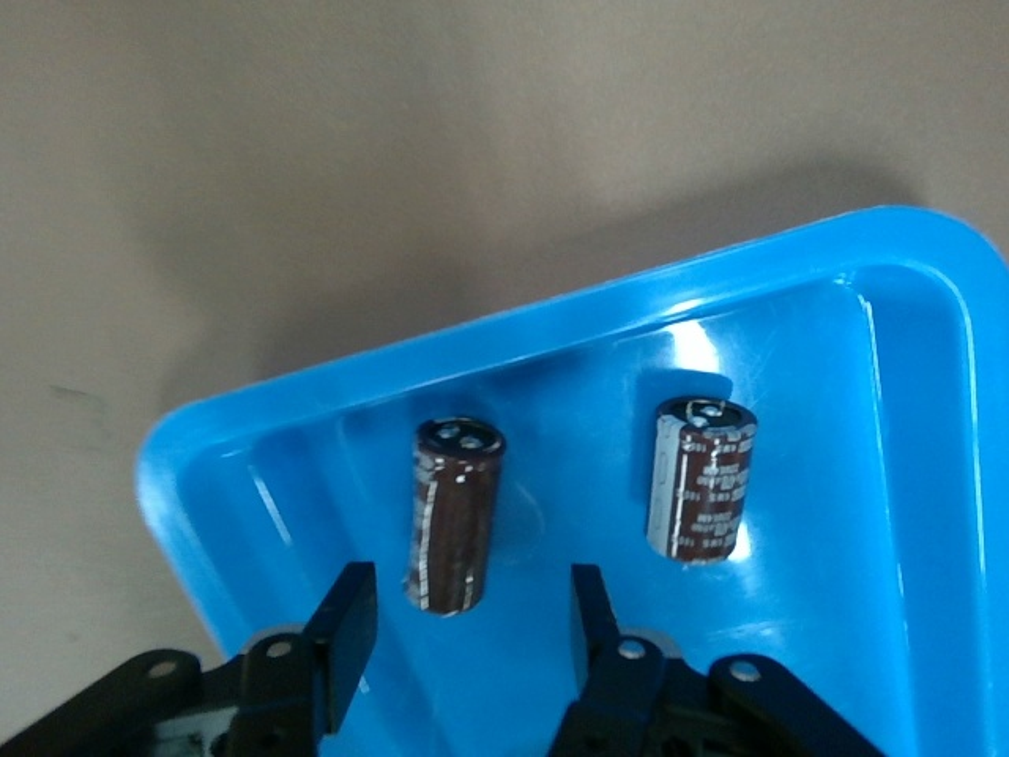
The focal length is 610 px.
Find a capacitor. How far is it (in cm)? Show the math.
Position in the image: (705, 434)
Edge pixels: (693, 562), (709, 398)
Span in the image = sqrt((709 - 693)**2 + (562 - 398)**2) = 165 px
True span ~ 5.2 cm
Distance from the camera = focal length * true span / span in the image = 610 * 5.2 / 165 = 19.2 cm
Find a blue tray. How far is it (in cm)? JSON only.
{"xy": [853, 327], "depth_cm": 18.9}
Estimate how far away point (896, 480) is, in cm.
20.4
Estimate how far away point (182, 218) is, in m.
0.196
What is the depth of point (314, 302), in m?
0.203
